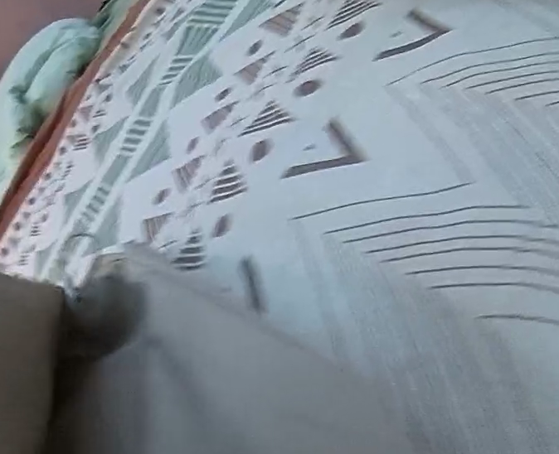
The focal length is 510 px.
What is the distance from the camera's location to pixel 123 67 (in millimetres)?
689

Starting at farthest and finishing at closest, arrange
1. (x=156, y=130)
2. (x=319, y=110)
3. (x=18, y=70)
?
(x=18, y=70), (x=156, y=130), (x=319, y=110)

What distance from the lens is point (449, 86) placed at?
21.1 cm

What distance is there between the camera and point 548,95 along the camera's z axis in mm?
172

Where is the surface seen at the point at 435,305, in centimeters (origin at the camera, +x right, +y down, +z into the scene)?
(5.1, 2.3, 16.2)

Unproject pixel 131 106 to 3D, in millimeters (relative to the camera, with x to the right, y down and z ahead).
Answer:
(-163, -146, 569)

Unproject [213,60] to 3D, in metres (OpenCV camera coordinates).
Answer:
(-0.053, -0.152, 0.442)

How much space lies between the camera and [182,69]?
500mm

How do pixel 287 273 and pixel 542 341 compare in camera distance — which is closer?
pixel 542 341

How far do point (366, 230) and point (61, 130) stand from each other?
0.848 meters

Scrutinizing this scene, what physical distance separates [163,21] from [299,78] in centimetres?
44.3

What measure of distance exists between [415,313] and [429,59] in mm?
128

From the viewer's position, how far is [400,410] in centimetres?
15.0

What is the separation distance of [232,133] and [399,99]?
13.5cm

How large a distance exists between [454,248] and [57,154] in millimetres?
737

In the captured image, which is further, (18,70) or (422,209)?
(18,70)

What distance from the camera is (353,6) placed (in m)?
0.307

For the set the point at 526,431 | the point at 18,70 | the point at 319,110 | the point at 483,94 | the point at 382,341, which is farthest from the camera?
the point at 18,70

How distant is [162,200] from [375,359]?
243 millimetres

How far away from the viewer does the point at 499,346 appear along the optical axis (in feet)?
0.454

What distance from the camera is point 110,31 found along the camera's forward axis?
3.694 ft

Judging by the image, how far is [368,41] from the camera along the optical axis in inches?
10.68

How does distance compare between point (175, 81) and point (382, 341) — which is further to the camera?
point (175, 81)
